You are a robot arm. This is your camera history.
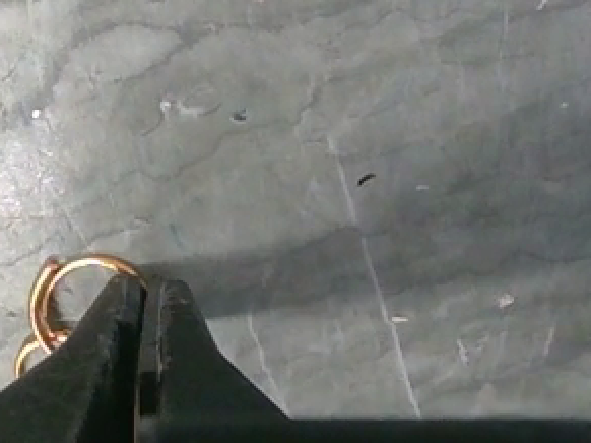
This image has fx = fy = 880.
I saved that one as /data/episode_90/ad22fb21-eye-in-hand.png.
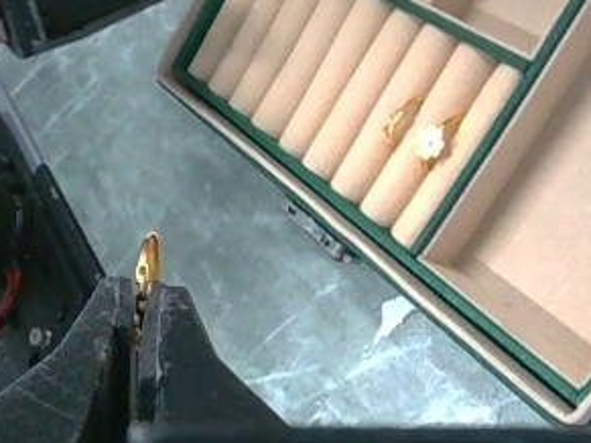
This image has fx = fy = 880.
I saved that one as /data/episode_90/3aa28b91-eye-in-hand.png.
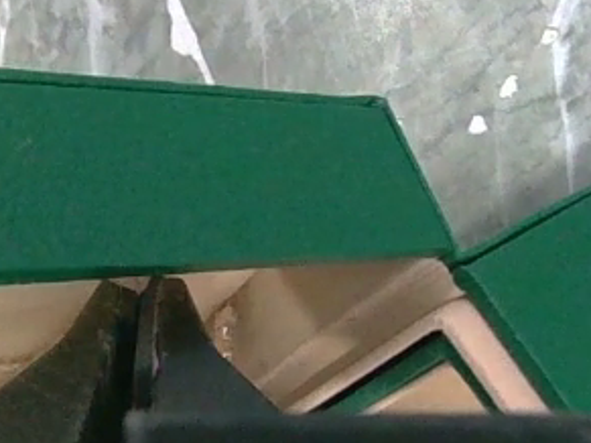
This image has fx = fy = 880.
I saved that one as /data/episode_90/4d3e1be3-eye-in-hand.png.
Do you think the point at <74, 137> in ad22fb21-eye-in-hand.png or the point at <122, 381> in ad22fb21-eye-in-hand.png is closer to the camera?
The point at <122, 381> in ad22fb21-eye-in-hand.png, I think.
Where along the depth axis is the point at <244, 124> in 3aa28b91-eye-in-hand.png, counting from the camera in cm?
I'd say 33.4 centimeters.
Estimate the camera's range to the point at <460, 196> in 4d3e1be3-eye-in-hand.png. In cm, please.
It's about 20.0 centimeters away.
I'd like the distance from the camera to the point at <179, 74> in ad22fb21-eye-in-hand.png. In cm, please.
I'd estimate 13.3 centimeters.
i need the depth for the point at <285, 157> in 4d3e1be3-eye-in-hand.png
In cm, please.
Its depth is about 12.6 centimeters.
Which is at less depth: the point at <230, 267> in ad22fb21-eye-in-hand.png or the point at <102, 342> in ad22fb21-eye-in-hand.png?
That would be the point at <102, 342> in ad22fb21-eye-in-hand.png.
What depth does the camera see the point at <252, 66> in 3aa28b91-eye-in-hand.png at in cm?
34.1 centimeters.
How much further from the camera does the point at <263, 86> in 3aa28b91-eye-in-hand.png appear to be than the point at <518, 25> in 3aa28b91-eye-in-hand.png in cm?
5.2 centimeters farther.
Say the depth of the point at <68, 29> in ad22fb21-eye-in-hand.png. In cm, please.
Roughly 12.8 centimeters.
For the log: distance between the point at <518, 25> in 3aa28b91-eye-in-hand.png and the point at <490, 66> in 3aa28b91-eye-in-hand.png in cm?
Roughly 2.1 centimeters in a straight line.
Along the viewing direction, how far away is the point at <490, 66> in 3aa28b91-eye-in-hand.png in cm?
27.3 centimeters from the camera.
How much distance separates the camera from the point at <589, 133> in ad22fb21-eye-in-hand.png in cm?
About 14.2 centimeters.
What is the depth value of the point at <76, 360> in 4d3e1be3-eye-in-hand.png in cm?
10.2 centimeters.
